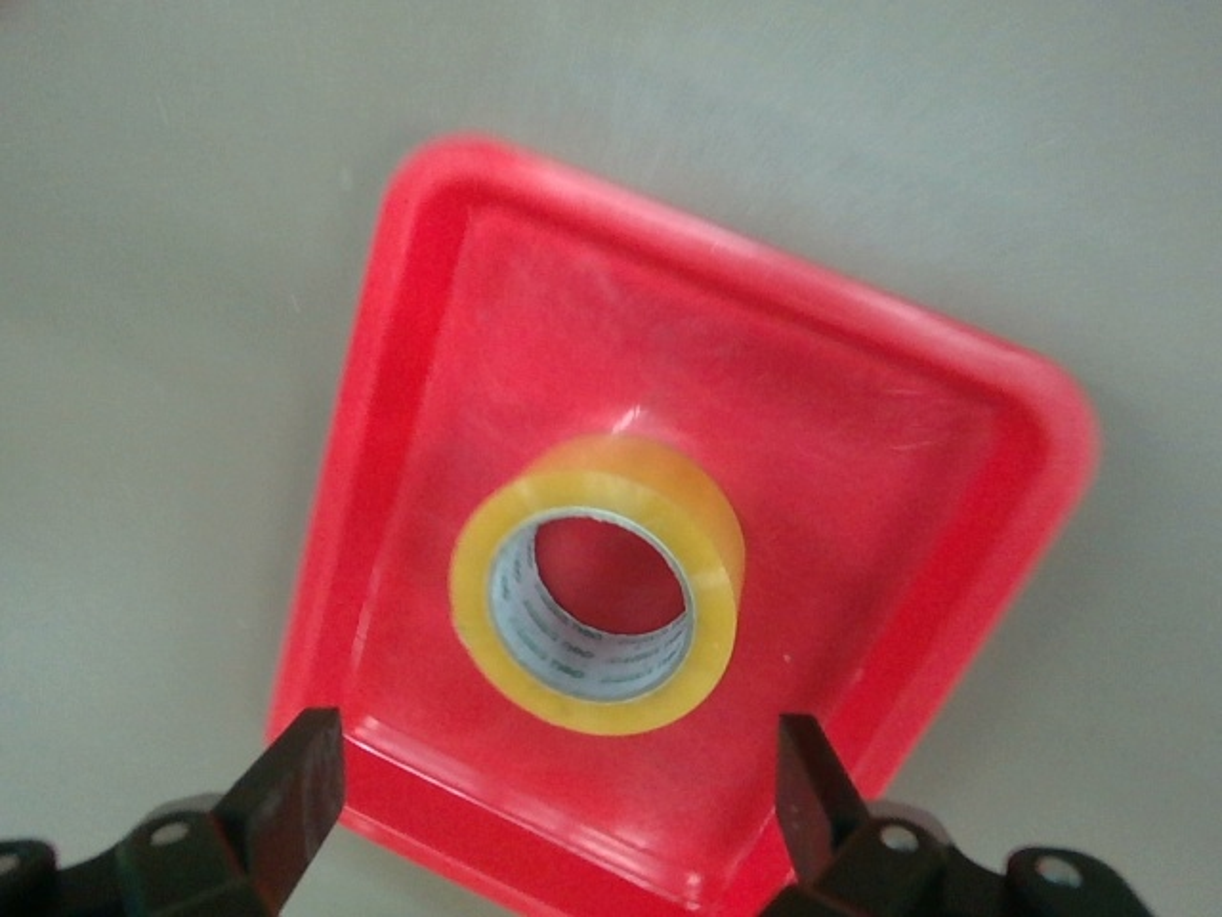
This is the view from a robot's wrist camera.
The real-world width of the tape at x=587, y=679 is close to 4.4 inches.
